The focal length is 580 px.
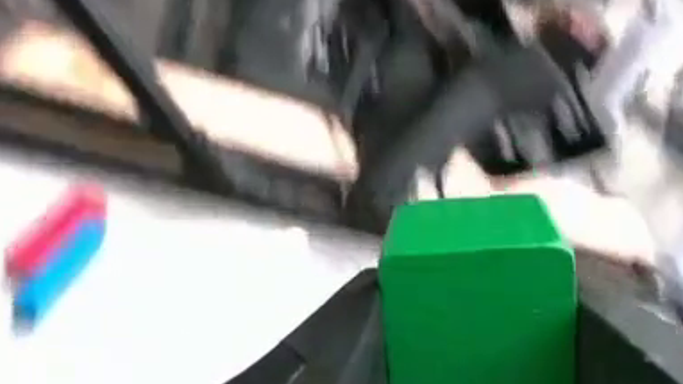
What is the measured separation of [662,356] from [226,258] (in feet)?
1.382

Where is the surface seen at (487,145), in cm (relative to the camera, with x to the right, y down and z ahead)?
(5.1, -1.6, 19.6)

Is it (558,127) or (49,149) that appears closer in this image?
(558,127)

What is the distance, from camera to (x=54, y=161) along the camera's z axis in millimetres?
491

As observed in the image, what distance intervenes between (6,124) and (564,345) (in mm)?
507

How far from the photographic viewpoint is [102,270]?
0.423m

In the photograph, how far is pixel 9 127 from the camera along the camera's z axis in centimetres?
48.9

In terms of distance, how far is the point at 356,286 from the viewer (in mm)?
97

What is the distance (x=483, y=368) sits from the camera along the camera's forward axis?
0.089 meters

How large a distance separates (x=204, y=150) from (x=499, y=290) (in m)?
0.421

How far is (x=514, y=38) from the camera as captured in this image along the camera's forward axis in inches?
7.46

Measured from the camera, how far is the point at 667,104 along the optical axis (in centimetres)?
370.7

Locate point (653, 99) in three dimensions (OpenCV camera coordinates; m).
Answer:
(2.152, -0.645, 3.744)

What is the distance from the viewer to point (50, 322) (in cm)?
38.0

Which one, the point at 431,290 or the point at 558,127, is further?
the point at 558,127

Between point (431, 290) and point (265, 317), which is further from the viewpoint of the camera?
point (265, 317)

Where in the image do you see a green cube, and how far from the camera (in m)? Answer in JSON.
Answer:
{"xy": [480, 304], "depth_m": 0.086}

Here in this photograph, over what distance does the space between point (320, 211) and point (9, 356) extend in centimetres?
25.7
